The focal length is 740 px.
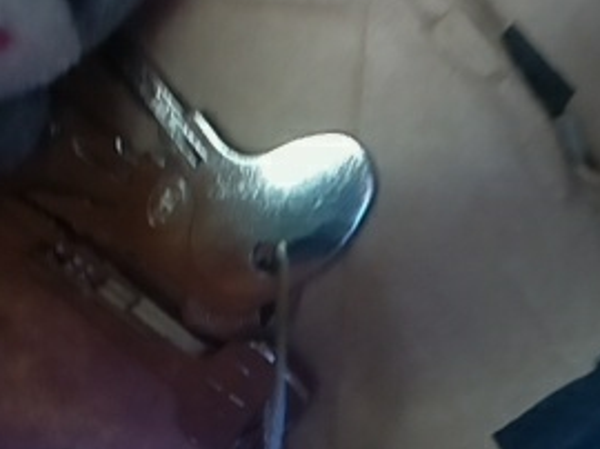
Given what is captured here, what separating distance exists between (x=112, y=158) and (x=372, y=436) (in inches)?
2.57

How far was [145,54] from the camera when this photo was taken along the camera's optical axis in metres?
0.117

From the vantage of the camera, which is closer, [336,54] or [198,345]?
[336,54]

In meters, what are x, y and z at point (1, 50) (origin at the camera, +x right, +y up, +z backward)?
(-0.035, 0.020, -0.089)

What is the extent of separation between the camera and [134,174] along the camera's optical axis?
125 millimetres

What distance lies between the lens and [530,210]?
0.107 metres

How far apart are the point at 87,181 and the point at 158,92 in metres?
0.021

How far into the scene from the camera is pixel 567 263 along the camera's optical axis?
0.355ft

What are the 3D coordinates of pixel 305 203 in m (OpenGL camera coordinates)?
(0.001, 0.003, -0.118)

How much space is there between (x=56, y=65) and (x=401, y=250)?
0.056 metres

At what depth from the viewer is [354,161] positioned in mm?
113

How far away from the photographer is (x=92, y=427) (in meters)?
0.137

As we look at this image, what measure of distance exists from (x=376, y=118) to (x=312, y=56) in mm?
13

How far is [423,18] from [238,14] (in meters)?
0.028

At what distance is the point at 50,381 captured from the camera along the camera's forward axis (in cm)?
13.6

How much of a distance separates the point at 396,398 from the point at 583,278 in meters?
0.038

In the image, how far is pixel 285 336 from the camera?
0.127 m

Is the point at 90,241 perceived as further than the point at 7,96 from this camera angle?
Yes

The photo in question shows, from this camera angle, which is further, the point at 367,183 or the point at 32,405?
the point at 32,405

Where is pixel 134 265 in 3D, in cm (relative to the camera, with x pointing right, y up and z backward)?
(-2.9, -0.7, -13.0)

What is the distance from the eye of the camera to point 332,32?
0.355ft
